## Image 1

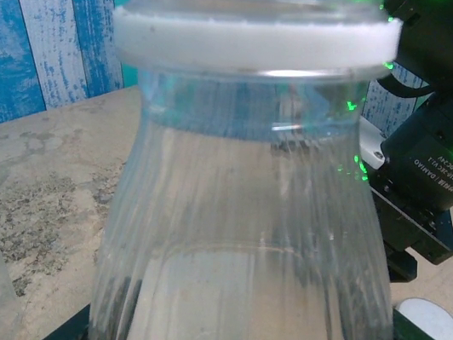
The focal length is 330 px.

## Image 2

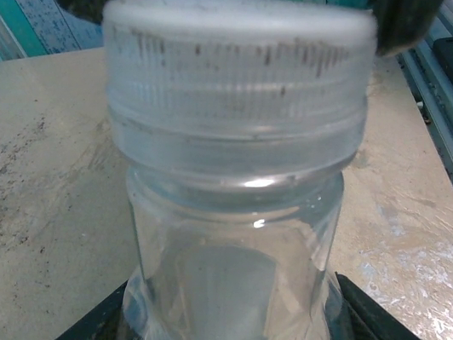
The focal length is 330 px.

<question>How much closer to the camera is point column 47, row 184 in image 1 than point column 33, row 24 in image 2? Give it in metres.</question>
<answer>0.305 meters.</answer>
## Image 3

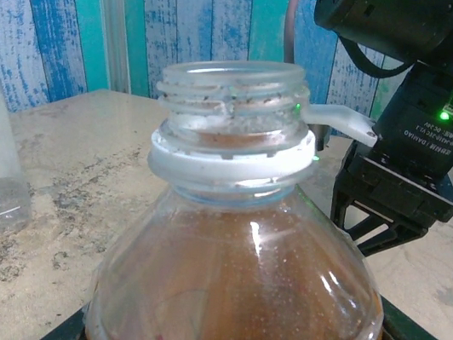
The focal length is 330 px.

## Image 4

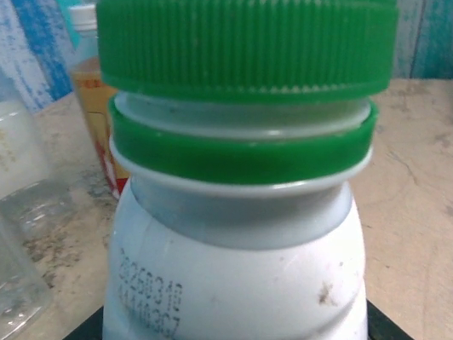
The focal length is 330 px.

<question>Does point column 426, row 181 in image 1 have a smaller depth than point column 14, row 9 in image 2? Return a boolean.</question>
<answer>True</answer>
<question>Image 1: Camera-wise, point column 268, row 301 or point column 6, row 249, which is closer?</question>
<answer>Point column 268, row 301.</answer>
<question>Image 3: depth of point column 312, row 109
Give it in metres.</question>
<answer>0.230 meters.</answer>
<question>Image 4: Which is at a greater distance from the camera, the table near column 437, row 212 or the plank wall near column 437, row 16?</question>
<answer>The plank wall.</answer>
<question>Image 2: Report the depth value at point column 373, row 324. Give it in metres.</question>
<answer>0.066 meters.</answer>
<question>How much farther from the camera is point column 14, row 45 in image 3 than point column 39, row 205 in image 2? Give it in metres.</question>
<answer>0.264 meters.</answer>
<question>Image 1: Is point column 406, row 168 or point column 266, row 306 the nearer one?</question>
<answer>Point column 266, row 306.</answer>
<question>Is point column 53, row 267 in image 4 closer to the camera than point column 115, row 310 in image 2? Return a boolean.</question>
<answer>False</answer>
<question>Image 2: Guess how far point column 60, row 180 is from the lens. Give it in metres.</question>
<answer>0.329 meters.</answer>
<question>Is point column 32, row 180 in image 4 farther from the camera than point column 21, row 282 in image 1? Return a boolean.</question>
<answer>True</answer>
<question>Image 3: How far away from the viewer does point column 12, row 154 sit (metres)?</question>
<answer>0.287 meters.</answer>
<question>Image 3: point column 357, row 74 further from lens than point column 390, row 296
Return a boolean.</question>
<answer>True</answer>
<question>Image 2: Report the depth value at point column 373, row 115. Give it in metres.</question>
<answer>0.303 meters.</answer>
